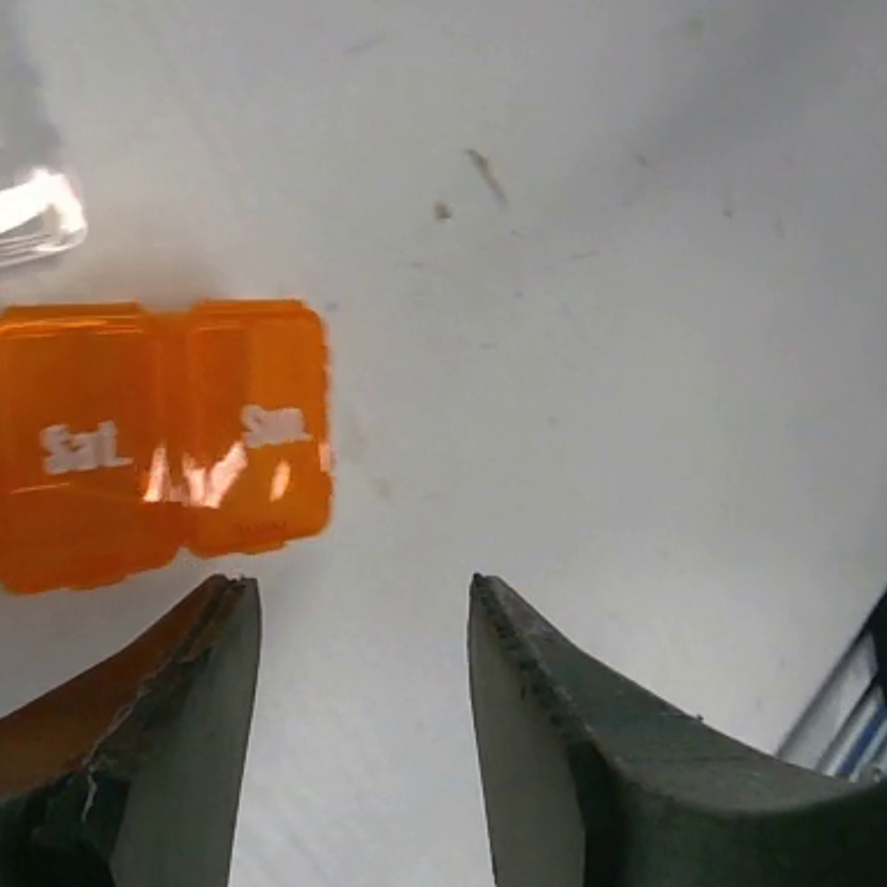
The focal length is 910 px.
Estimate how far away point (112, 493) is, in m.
0.132
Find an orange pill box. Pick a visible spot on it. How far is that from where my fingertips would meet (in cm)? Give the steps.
Where the fingertips would meet: at (359, 595), depth ≈ 14.9 cm
Orange pill box: at (128, 435), depth ≈ 13.2 cm
Forward = object depth - fingertip depth = 13.2 - 14.9 = -1.7 cm
Right of the fingertips ≈ -3.3 cm
Down from the fingertips ≈ -2.5 cm
Distance = √(forward² + right² + down²) = √((-1.7)² + (-3.3)² + (-2.5)²) = 4.5 cm
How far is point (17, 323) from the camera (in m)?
0.122
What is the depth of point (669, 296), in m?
0.248
